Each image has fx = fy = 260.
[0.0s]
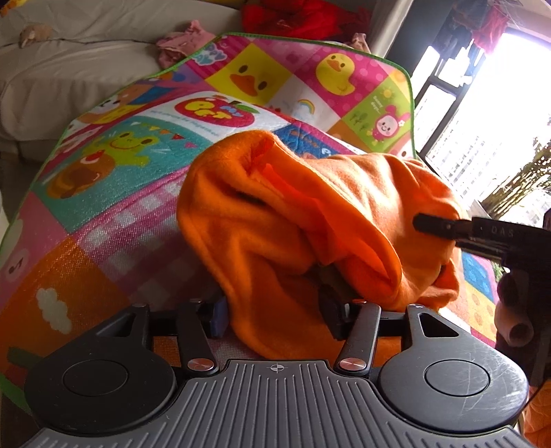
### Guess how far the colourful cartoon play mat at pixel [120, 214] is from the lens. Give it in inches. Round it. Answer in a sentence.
The distance between the lens and the colourful cartoon play mat at pixel [120, 214] is 7 in.

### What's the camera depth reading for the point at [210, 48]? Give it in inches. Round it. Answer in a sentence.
The point at [210, 48] appears at a camera distance of 26 in.

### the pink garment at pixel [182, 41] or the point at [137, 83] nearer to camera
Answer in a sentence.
The pink garment at pixel [182, 41] and the point at [137, 83] differ in depth, and the closer of them is the point at [137, 83].

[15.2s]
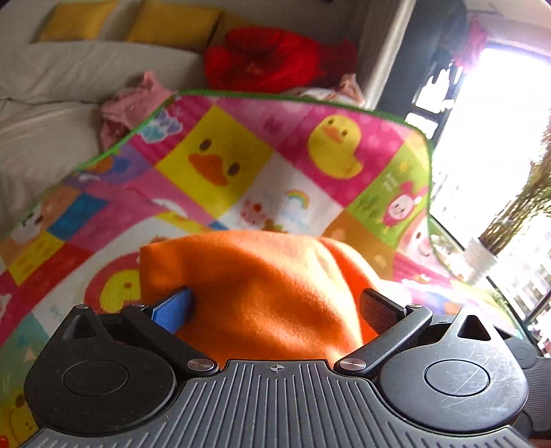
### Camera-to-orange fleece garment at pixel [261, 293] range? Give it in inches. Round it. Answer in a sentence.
The scene depth at the orange fleece garment at pixel [261, 293] is 5 in.

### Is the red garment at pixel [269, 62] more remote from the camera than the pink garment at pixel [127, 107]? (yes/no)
Yes

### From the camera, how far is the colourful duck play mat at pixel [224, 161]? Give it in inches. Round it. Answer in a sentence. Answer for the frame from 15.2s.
The depth of the colourful duck play mat at pixel [224, 161] is 21 in.

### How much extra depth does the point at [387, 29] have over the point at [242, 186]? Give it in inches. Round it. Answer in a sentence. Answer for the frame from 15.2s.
Taking the point at [242, 186] as the reference, the point at [387, 29] is farther away by 5 in.

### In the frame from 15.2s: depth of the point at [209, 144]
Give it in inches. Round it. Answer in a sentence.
The distance from the camera to the point at [209, 144] comes out to 21 in.

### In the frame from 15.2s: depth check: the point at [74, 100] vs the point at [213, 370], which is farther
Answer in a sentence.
Of the point at [74, 100] and the point at [213, 370], the more distant from the viewpoint is the point at [74, 100].

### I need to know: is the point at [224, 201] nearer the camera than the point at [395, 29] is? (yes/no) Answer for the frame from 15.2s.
Yes

